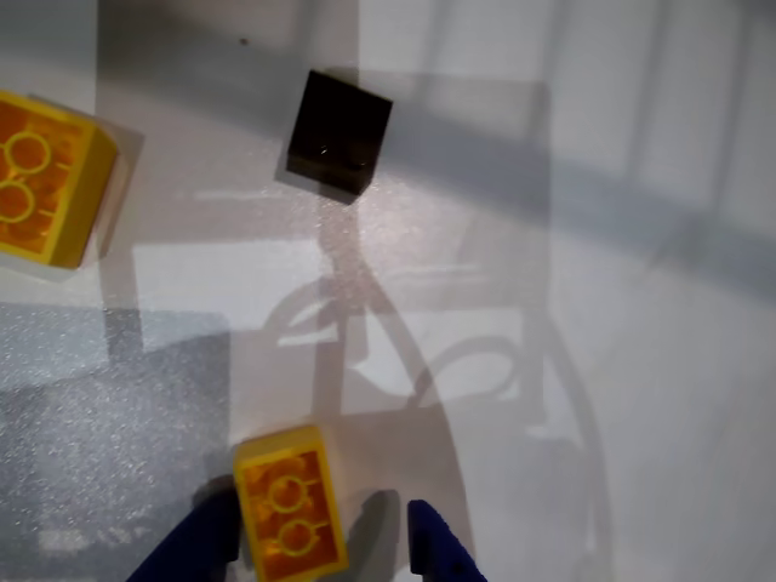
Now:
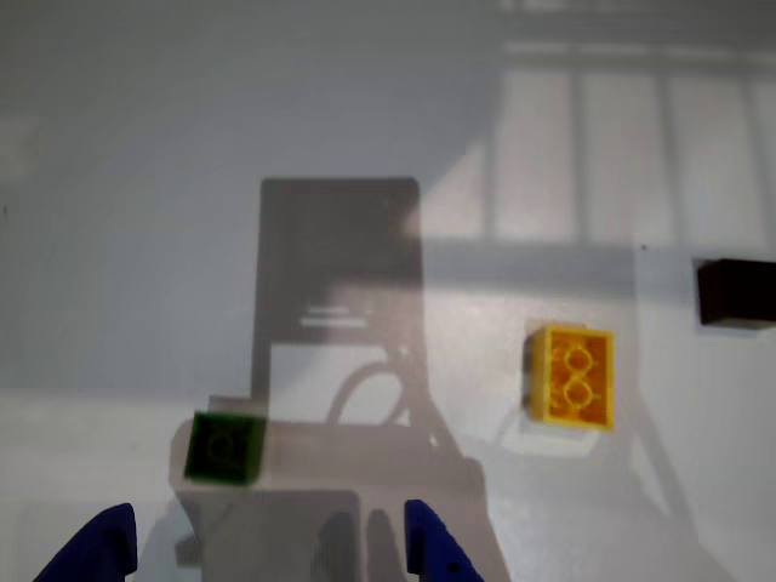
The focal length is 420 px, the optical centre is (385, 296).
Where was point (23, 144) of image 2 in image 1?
out of view
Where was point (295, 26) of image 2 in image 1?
out of view
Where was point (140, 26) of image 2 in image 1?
out of view
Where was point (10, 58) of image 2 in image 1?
out of view
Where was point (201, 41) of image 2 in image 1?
out of view
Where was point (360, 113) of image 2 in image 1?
out of view
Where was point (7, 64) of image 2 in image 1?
out of view
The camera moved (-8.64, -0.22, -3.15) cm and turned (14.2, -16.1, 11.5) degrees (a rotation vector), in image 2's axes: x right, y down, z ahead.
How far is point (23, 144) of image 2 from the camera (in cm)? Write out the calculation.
Same point in image 1: out of view, so can't triangulate
Depth by eye ≈ 15.3 cm
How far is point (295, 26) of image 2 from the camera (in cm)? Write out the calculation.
Same point in image 1: out of view, so can't triangulate
Depth by eye ≈ 15.2 cm
